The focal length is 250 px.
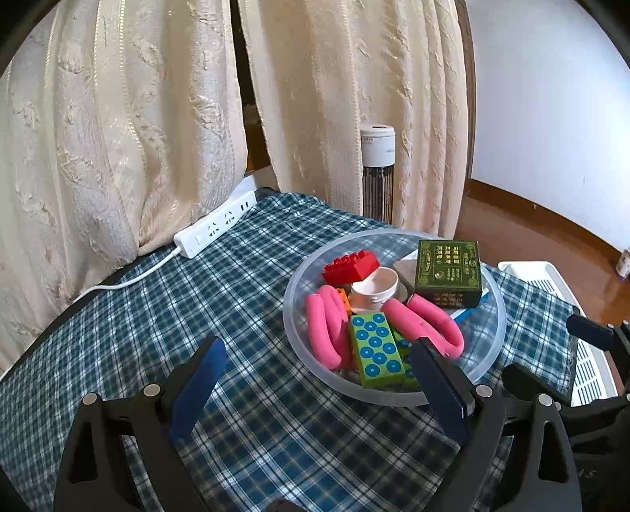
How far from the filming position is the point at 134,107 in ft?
0.957

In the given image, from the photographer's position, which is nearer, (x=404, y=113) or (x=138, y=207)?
(x=138, y=207)

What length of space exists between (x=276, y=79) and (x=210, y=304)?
1.618 ft

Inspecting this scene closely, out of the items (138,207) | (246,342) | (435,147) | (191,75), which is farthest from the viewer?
(435,147)

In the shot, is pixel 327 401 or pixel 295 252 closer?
pixel 327 401

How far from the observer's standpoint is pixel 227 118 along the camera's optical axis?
1.151 feet

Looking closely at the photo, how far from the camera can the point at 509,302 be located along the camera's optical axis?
0.226m

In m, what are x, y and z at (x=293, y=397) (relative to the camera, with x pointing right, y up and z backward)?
(-0.019, -0.123, -0.191)

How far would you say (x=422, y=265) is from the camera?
8.85 inches

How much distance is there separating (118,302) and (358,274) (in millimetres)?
390

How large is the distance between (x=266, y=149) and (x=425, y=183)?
848 mm

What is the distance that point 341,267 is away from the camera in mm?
259

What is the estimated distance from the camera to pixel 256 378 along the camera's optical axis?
0.687 ft

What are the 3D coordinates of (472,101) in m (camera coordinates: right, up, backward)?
(1.393, 1.410, -1.564)

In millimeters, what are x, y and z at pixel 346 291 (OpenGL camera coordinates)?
(33, -38, -263)

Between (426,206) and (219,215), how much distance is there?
1085mm

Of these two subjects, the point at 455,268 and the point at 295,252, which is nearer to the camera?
the point at 455,268

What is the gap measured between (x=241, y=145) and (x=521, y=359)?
0.512 meters

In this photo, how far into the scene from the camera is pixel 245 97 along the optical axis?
1.535 ft

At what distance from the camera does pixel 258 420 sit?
0.175 meters

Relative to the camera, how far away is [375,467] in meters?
0.131

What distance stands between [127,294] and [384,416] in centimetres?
42.3

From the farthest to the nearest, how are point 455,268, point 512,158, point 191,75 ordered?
1. point 512,158
2. point 191,75
3. point 455,268
